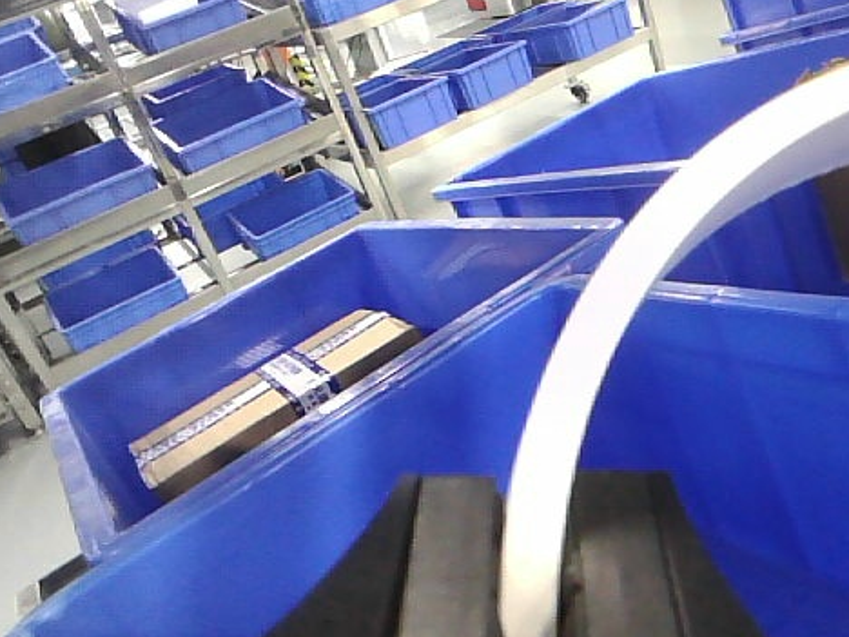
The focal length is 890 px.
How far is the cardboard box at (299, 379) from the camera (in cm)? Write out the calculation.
Real size ≈ 25.4 cm
Edge pixels: (141, 477), (398, 319)
Size in pixels = √((398 - 141)² + (477 - 319)²) = 302 px
Distance = focal length · real size / size in pixels = 890 · 25.4 / 302 = 74.9 cm
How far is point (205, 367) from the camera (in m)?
0.855
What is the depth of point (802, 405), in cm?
38.6
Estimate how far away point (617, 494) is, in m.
0.104
